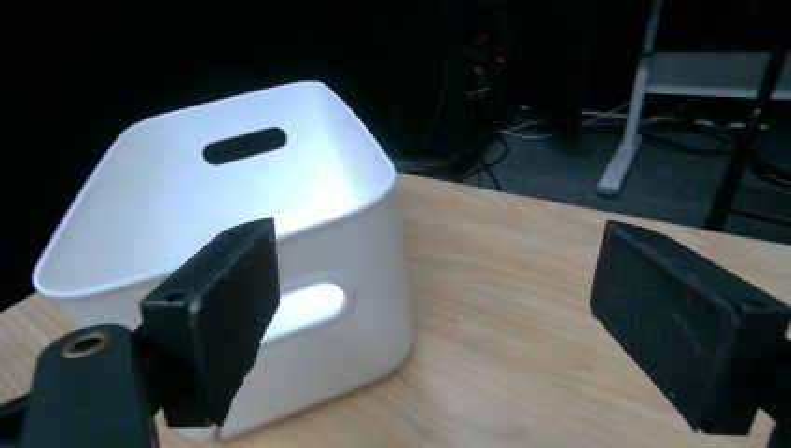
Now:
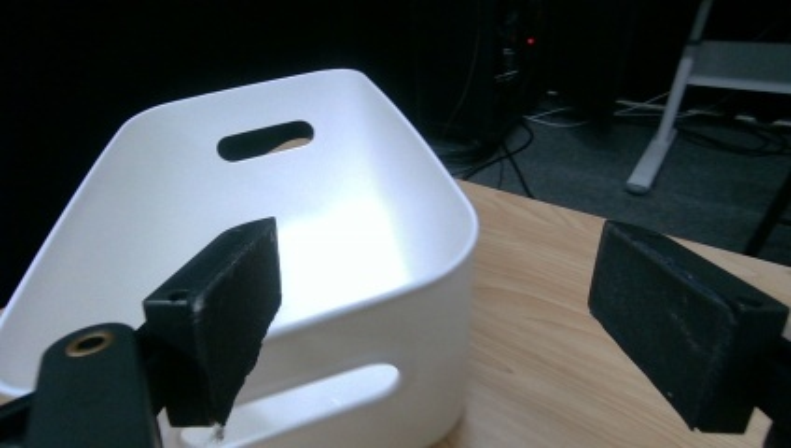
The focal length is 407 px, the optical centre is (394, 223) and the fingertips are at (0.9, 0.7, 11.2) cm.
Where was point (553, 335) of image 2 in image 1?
[494, 292]
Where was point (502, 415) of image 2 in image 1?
[447, 353]
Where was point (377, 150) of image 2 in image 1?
[339, 147]
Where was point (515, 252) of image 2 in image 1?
[466, 231]
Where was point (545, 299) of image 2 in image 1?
[490, 266]
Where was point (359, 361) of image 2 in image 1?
[308, 279]
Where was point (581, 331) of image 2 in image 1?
[518, 288]
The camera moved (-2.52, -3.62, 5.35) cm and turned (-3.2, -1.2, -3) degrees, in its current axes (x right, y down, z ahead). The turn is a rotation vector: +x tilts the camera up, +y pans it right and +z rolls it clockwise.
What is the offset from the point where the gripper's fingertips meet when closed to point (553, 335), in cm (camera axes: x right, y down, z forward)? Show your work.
Match in image 1: (494, 292)
Lens distortion: small
Without the rotation = (494, 292) rotated by (3.2, 1.2, 3) degrees = (499, 274)
Disparity in y = 274 − 335 = -61 px
Pixels from centre = 274 − 223 = 51 px
Depth = (focal length × move down − pixels from centre × move ahead) / disparity = (407 × (-3.62) − 51 × 5.35) / (-61) = (-1473.34 − 272.85) / (-61) = -1746.19 / (-61) = 28.6 cm
Right of the camera = (x − centre x) × depth / focal length = (553 − 394) × 28.6 / 407 = 11.2 cm
Down from the camera = (y − centre y) × depth / focal length = (335 − 223) × 28.6 / 407 = 7.9 cm
Offset = (right, down, depth) − fingertips = (11.2, 7.9, 28.6) − (0.9, 0.7, 11.2) = (10.3, 7.2, 17.4) cm
If I closed now, would that point be between the fingertips? no
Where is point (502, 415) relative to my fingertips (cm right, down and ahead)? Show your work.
Match in image 1: (447, 353)
Lens distortion: small
Without the rotation = (447, 353) rotated by (3.2, 1.2, 3) degrees = (449, 331)
Disparity in y = 331 − 415 = -84 px
Pixels from centre = 331 − 223 = 108 px
Depth = (focal length × move down − pixels from centre × move ahead) / disparity = (407 × (-3.62) − 108 × 5.35) / (-84) = (-1473.34 − 577.8) / (-84) = -2051.14 / (-84) = 24.4 cm
Right of the camera = (x − centre x) × depth / focal length = (502 − 394) × 24.4 / 407 = 6.5 cm
Down from the camera = (y − centre y) × depth / focal length = (415 − 223) × 24.4 / 407 = 11.5 cm
Offset = (right, down, depth) − fingertips = (6.5, 11.5, 24.4) − (0.9, 0.7, 11.2) = (5.6, 10.8, 13.2) cm
If I closed now, would that point be between the fingertips? no
